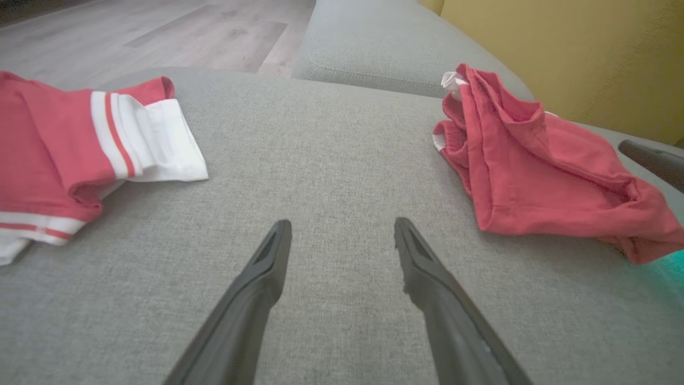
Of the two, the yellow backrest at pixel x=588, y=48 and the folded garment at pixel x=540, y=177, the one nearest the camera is the folded garment.
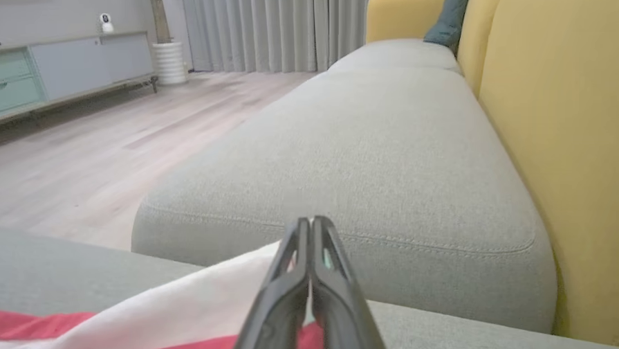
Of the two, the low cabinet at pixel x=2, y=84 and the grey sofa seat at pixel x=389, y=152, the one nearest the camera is the grey sofa seat.
